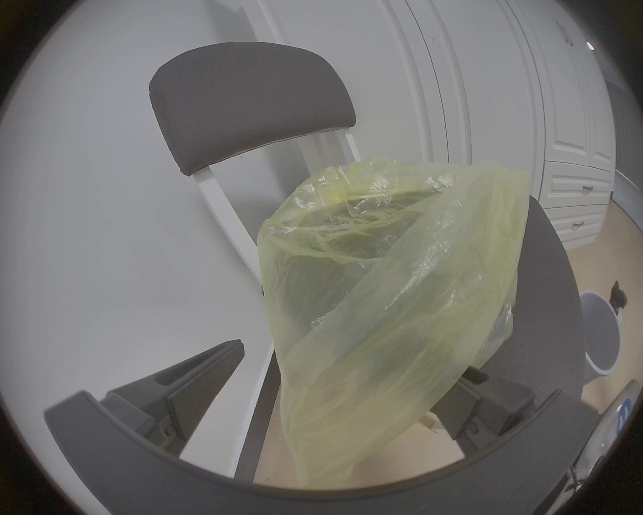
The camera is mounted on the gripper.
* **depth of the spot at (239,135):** 185 mm.
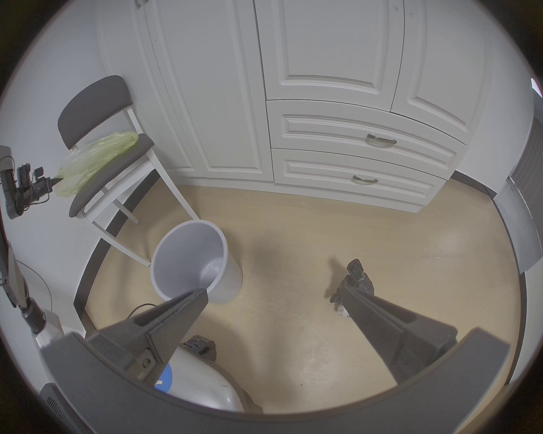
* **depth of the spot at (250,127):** 488 mm.
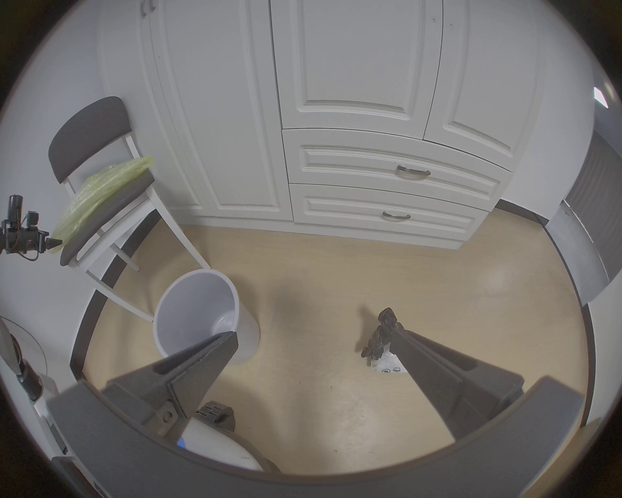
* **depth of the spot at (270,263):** 671 mm.
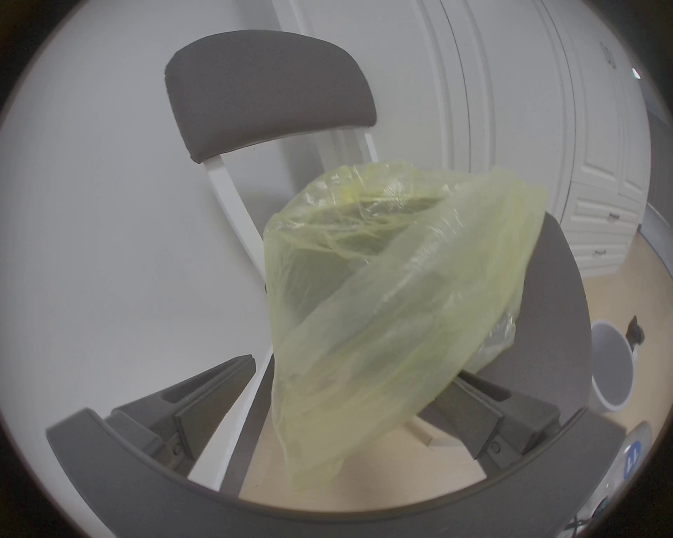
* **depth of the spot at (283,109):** 195 mm.
